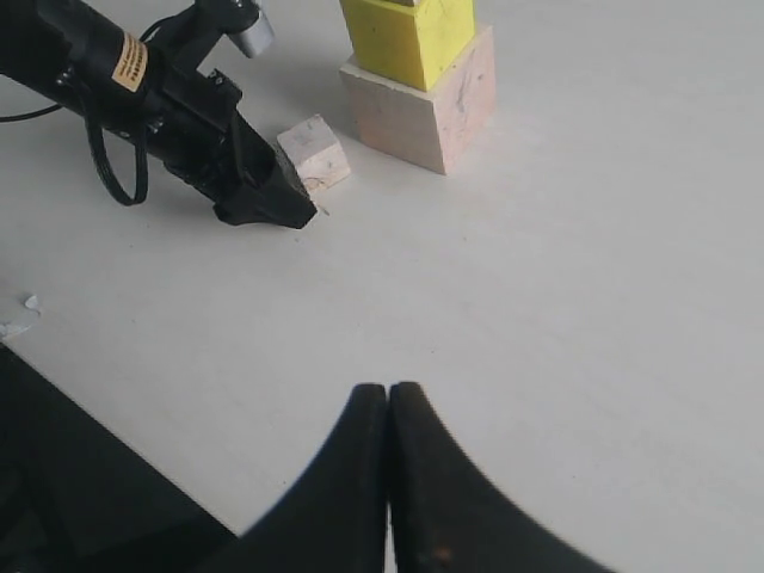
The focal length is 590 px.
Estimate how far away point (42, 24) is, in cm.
30.0
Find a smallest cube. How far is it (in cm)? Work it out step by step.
Position in the image: (312, 148)
Edge pixels: (298, 126), (330, 186)
Apparent span = √((330 − 298)² + (186 − 126)²) = 68 px
Actual span ≈ 5.3 cm
Depth = focal length × actual span / apparent span = 590 × 5.3 / 68 = 46.0 cm
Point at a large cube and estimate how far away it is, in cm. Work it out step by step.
Position in the image: (425, 128)
Edge pixels: (357, 126), (495, 92)
Apparent span = √((495 − 357)² + (126 − 92)²) = 142 px
Actual span ≈ 11.0 cm
Depth = focal length × actual span / apparent span = 590 × 11.0 / 142 = 45.7 cm
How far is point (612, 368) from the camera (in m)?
0.354
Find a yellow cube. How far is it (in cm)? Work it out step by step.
Position in the image: (407, 44)
Edge pixels: (353, 45), (466, 45)
Apparent span = 466 − 353 = 113 px
Actual span ≈ 7.5 cm
Depth = focal length × actual span / apparent span = 590 × 7.5 / 113 = 39.2 cm
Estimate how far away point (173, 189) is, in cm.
51.0
